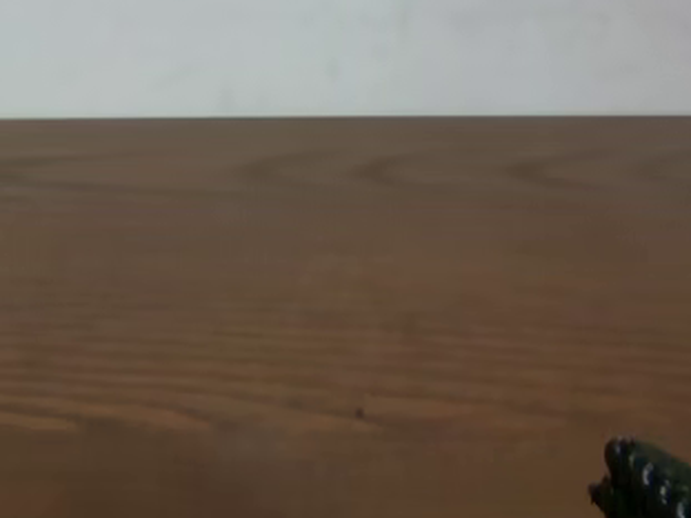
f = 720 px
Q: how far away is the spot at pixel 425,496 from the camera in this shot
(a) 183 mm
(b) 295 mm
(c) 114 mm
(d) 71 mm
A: (b)
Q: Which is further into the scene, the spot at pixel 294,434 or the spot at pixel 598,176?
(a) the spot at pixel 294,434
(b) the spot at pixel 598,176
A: (b)
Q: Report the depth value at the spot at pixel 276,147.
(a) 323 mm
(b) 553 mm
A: (b)
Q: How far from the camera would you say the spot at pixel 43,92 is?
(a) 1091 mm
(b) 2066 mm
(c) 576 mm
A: (c)
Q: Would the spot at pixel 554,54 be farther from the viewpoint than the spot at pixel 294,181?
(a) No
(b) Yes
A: (b)
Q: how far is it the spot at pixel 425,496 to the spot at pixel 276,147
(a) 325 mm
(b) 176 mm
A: (a)
